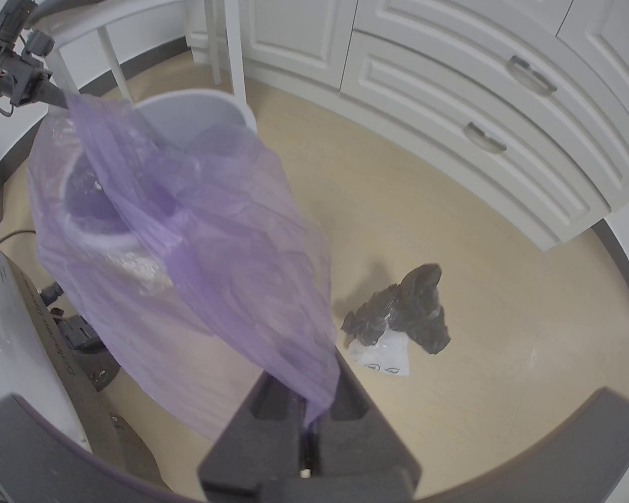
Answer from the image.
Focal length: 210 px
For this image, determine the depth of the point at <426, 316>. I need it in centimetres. 22.1 cm
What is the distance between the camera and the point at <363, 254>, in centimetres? 41.3 cm
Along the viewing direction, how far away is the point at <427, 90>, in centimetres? 38.4 cm
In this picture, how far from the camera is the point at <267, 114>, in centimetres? 55.4 cm
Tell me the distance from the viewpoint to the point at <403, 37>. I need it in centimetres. 30.8 cm
